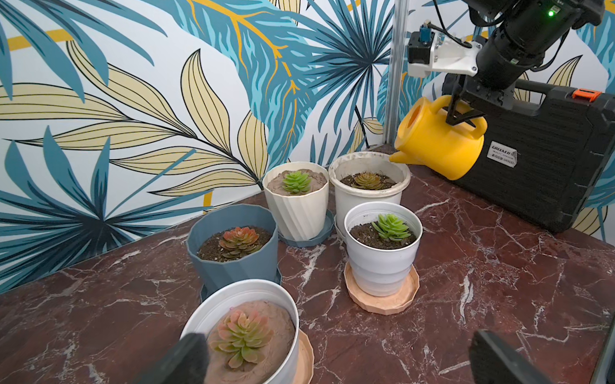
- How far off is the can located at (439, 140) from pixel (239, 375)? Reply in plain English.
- Roughly 408 millimeters.
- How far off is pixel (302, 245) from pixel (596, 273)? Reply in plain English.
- Roughly 586 millimeters.
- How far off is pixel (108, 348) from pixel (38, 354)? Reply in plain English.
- Roughly 95 millimeters.
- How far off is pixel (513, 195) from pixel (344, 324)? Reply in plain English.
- Roughly 506 millimeters.
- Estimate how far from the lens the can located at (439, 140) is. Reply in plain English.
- Its depth is about 430 millimeters.
